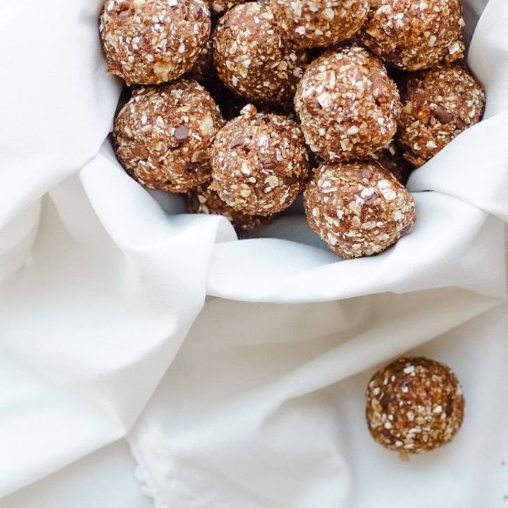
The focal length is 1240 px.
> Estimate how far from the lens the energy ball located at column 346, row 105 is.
In camera coordinates, the energy ball located at column 346, row 105 has a depth of 40.9 cm.
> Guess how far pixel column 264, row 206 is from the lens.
In camera coordinates, pixel column 264, row 206 has a depth of 42.5 cm.
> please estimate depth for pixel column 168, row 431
Pixel column 168, row 431 lies at roughly 46.2 cm from the camera.
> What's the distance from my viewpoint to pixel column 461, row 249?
Along the camera's viewing axis, pixel column 461, row 249 is 42.7 cm out.
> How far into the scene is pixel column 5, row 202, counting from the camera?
Pixel column 5, row 202 appears at a camera distance of 42.1 cm.
